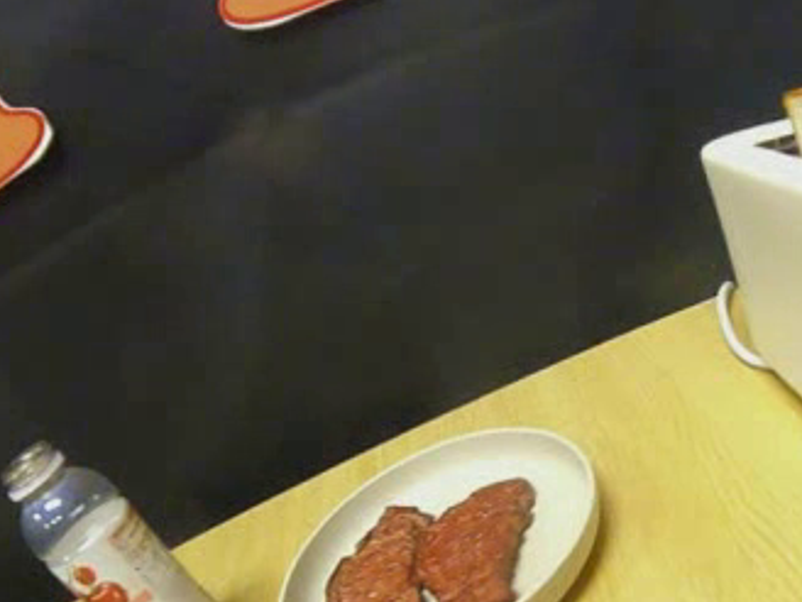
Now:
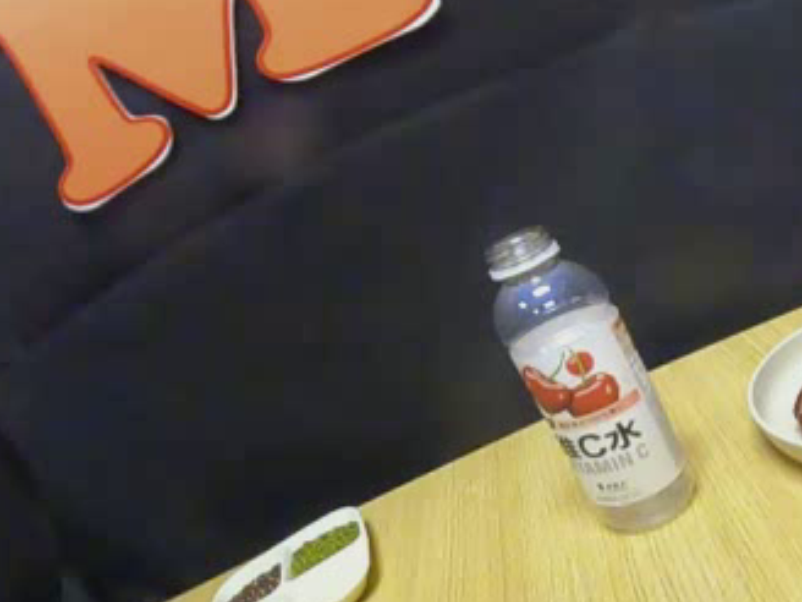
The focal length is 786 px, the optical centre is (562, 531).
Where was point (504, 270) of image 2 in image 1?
[20, 490]
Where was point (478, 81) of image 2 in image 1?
[97, 210]
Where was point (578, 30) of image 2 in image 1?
[188, 140]
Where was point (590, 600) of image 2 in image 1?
out of view
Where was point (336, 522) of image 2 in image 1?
out of view
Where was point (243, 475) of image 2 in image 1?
out of view
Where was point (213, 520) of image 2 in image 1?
out of view
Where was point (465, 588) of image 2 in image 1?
out of view
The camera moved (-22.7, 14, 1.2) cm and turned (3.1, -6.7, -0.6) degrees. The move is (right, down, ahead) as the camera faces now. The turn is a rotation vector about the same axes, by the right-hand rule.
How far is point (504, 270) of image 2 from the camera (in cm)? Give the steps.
Same point in image 1: (20, 490)
Lens distortion: too large to triangulate
Depth by eye ≈ 38.3 cm
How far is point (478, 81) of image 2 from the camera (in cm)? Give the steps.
Same point in image 1: (97, 210)
Lens distortion: too large to triangulate
Depth by eye ≈ 51.6 cm
